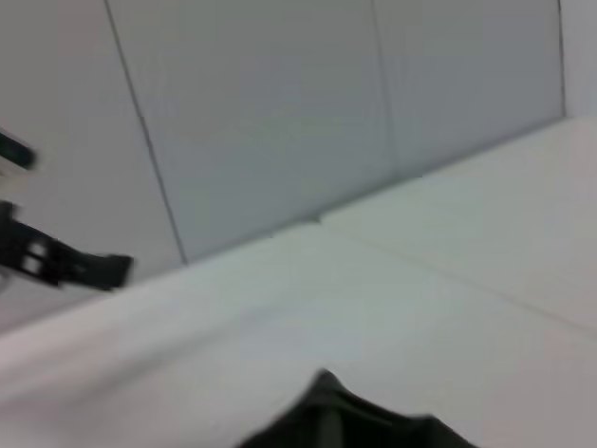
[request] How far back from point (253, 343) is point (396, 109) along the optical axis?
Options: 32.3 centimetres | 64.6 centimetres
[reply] 32.3 centimetres
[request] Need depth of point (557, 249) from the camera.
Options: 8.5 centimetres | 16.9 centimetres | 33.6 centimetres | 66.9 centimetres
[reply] 66.9 centimetres
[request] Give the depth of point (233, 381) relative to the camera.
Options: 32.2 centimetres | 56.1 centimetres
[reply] 56.1 centimetres
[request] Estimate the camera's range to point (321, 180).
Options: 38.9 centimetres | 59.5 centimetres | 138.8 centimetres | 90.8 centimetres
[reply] 90.8 centimetres
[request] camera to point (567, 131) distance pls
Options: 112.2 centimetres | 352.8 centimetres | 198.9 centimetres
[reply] 112.2 centimetres
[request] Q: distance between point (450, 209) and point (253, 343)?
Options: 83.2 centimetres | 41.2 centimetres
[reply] 41.2 centimetres
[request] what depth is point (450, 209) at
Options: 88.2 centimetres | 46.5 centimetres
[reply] 88.2 centimetres
